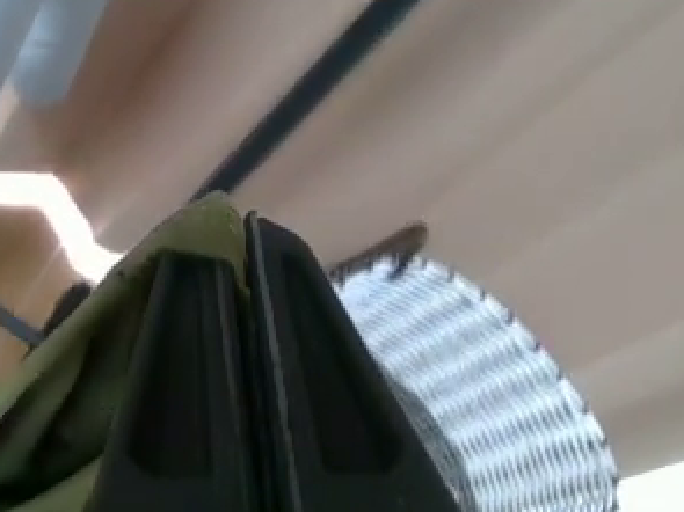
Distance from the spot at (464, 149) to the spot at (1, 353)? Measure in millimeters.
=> 585 millimeters
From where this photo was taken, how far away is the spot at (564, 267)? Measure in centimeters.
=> 97 centimeters
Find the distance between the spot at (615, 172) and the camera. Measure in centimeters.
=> 88 centimeters
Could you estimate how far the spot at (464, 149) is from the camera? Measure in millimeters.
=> 889 millimeters
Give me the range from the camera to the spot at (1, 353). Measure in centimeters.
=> 84 centimeters
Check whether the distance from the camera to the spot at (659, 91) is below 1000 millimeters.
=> Yes
